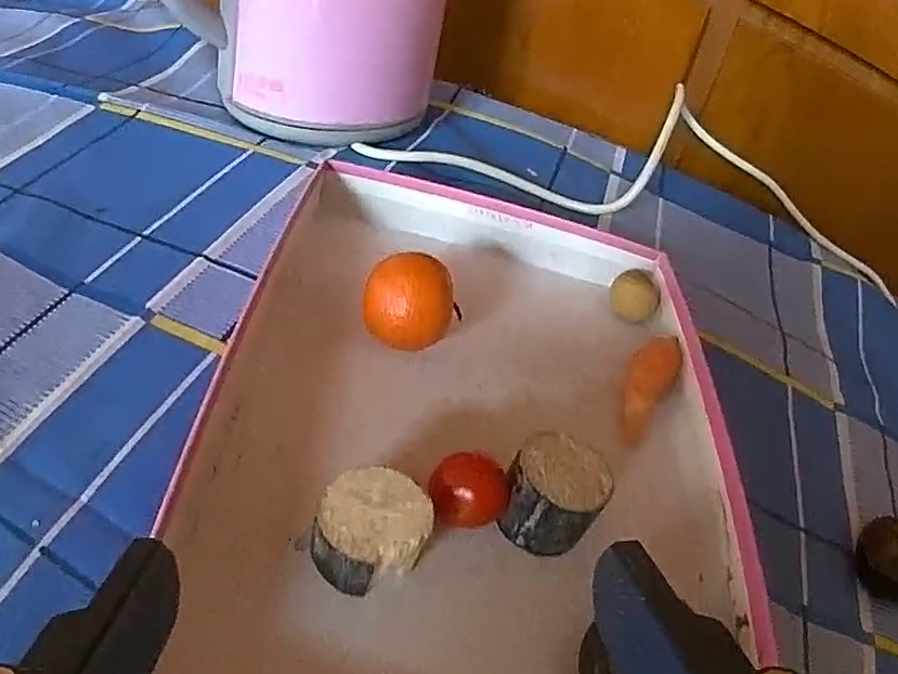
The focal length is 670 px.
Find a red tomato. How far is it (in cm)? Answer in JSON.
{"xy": [470, 489], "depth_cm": 20.3}
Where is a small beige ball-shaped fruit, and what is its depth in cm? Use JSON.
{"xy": [633, 293], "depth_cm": 31.2}
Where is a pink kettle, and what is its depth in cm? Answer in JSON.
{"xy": [325, 24], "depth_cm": 34.8}
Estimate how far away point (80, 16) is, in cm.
54.6
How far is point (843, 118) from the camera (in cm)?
41.6
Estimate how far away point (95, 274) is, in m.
0.281
